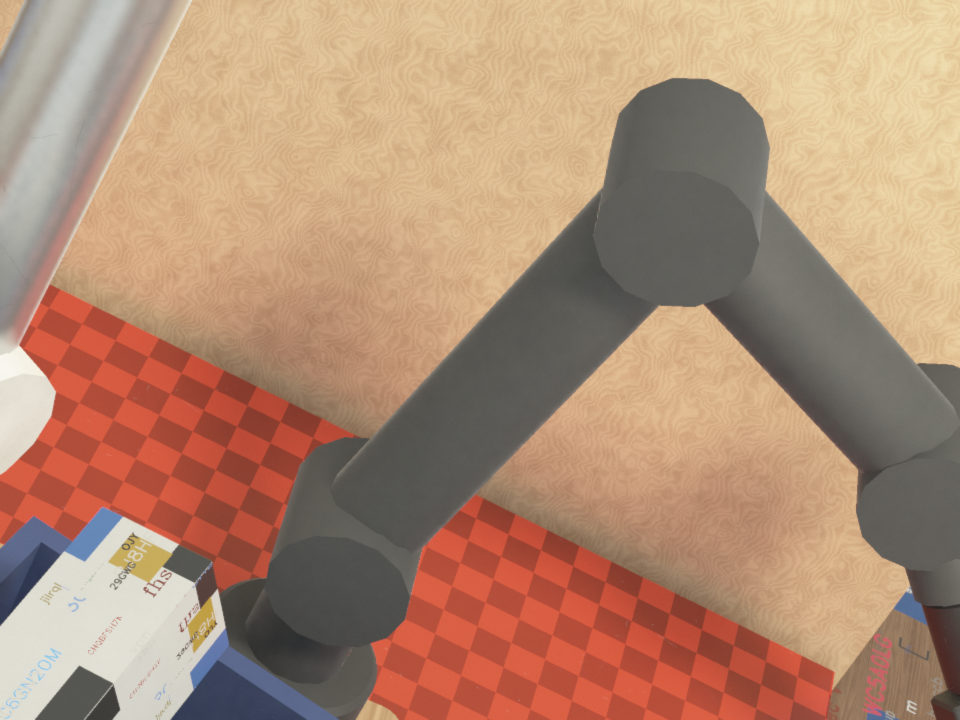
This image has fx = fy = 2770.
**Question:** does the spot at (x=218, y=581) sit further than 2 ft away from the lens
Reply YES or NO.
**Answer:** YES.

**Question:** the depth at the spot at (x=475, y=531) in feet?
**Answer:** 5.7

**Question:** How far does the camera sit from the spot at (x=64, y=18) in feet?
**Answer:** 4.3

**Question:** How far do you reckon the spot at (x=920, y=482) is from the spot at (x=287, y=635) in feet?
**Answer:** 1.2

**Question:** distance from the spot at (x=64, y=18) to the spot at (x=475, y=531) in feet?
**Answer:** 1.8

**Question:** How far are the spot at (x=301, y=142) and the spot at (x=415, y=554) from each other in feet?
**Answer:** 1.0

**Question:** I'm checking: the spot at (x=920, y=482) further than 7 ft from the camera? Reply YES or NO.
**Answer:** NO.

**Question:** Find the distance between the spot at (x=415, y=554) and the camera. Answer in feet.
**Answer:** 4.9

